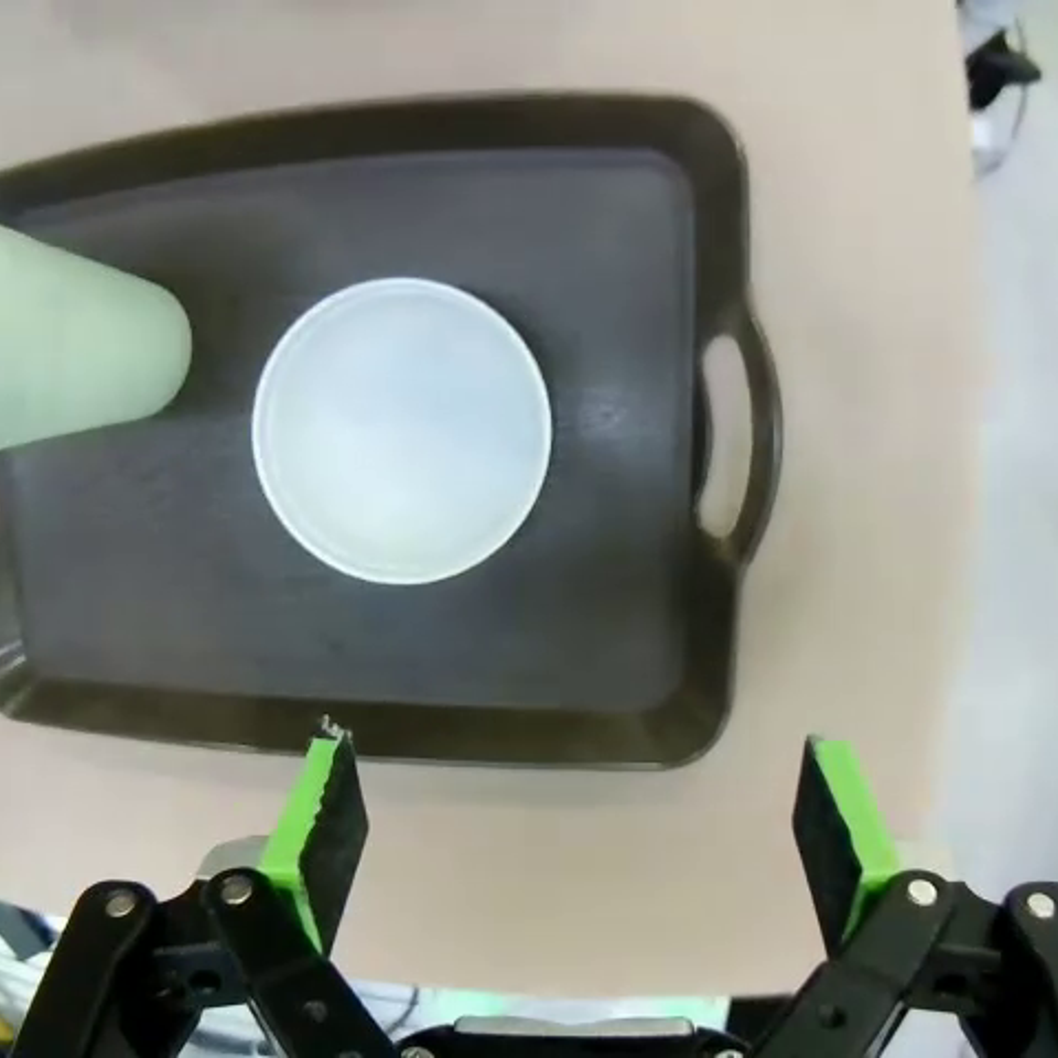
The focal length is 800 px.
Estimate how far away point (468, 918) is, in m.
0.389
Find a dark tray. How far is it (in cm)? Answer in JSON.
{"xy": [142, 596], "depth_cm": 35.7}
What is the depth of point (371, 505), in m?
0.332
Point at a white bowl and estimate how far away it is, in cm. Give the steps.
Location: (400, 417)
Edges: (401, 278), (401, 583)
Size in the image = 583 - 278 = 305 px
Real size ≈ 11.7 cm
Depth = focal length * real size / size in the image = 800 * 11.7 / 305 = 30.7 cm
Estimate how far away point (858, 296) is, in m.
0.329
